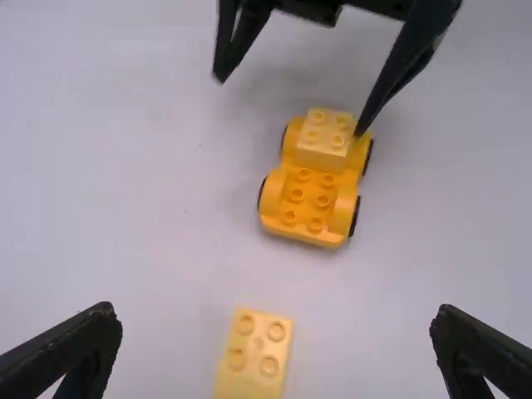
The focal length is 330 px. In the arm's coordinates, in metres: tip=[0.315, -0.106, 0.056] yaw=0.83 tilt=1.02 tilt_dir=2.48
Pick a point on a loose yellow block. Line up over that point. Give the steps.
Loose yellow block: pixel (253, 353)
Where the gripper would land: (296, 359)
Error right in the picture ≈ -0.019 m
Error up in the picture ≈ 0.000 m
Picture right, in the arm's axes = (cos(yaw), sin(yaw)) = (cos(0.83), sin(0.83)) = (0.675, 0.738)
Picture up, in the arm's axes = (-sin(yaw), cos(yaw)) = (-0.738, 0.675)
Move = error right × picture right + error up × picture up = -0.019 × (0.675, 0.738) + 0.000 × (-0.738, 0.675) = (-0.013, -0.014) m
New position = tip + move = (0.315, -0.106) + (-0.013, -0.014) = (0.302, -0.120) m
Length of the move = √((-0.013)² + (-0.014)²) = 0.019 m
Lined up before the move (within 0.02 m)? 0.019 < 0.02, so yes
